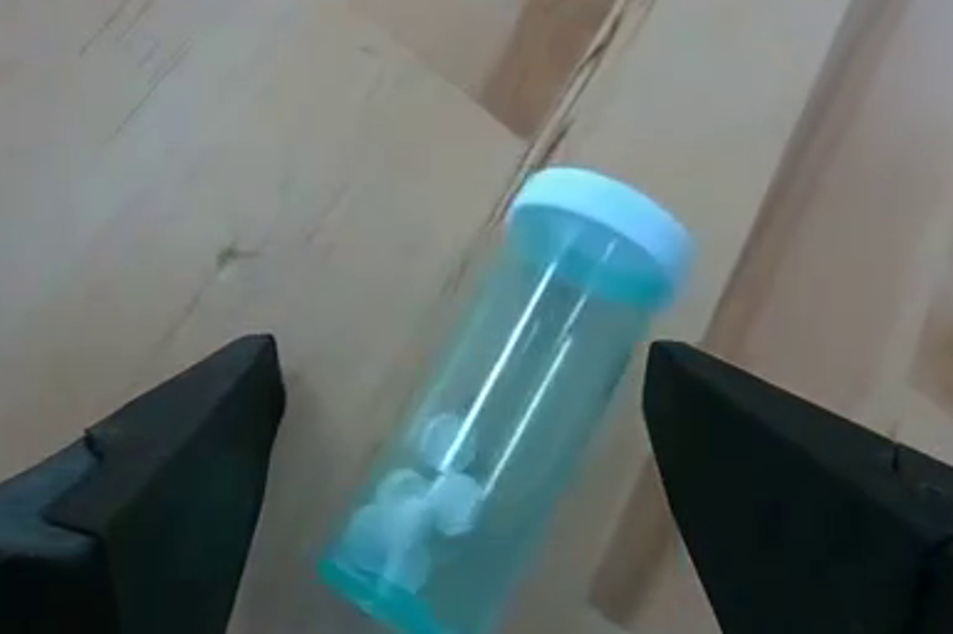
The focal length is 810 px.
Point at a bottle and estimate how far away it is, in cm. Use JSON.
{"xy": [436, 541], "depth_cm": 10.4}
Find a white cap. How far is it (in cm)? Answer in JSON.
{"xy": [575, 191], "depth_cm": 11.2}
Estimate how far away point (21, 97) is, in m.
0.11
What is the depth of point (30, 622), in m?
0.05
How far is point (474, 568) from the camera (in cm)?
10.7
